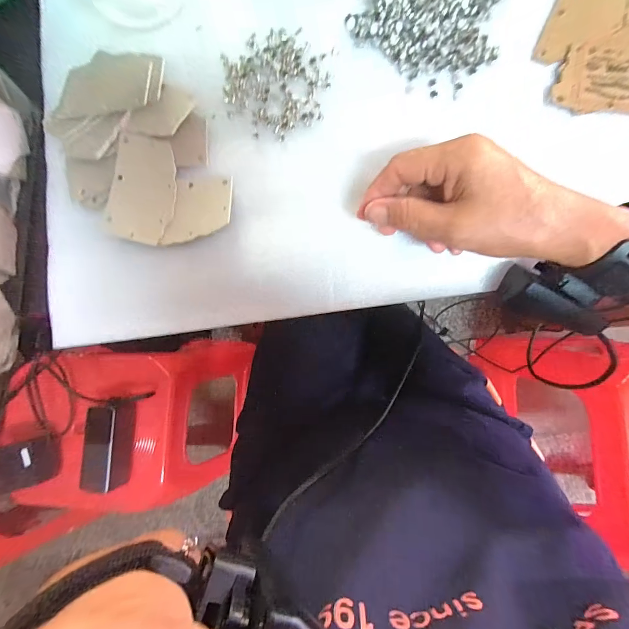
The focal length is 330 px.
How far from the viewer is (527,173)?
0.620ft

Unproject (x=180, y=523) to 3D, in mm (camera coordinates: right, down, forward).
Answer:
(-408, 638, 1005)

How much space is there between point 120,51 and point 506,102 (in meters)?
0.332

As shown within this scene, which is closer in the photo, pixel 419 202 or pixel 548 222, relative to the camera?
pixel 548 222

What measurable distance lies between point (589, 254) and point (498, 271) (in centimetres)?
6.8

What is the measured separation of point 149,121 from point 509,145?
0.295 meters

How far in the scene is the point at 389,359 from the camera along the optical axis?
37.4 cm

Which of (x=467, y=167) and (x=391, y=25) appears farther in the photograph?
(x=391, y=25)

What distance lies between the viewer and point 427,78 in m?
0.268

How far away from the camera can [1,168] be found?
0.901ft

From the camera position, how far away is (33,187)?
30.6cm

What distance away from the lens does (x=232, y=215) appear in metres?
0.268

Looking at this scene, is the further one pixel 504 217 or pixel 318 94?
pixel 318 94

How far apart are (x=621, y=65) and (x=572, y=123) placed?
2.12 inches

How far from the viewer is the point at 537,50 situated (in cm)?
26.2

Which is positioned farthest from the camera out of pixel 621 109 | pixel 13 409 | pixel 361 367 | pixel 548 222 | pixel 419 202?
pixel 13 409

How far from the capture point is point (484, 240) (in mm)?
199

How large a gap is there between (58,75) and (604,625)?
51.0 cm

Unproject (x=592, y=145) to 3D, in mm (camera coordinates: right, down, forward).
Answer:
(213, -130, 253)

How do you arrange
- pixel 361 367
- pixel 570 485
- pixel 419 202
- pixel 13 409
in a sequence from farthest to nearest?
1. pixel 570 485
2. pixel 13 409
3. pixel 361 367
4. pixel 419 202

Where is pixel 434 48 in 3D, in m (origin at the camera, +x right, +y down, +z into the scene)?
(0.097, -0.215, 0.266)

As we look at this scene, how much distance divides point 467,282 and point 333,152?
5.97 inches

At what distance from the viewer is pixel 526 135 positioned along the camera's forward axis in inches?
10.28
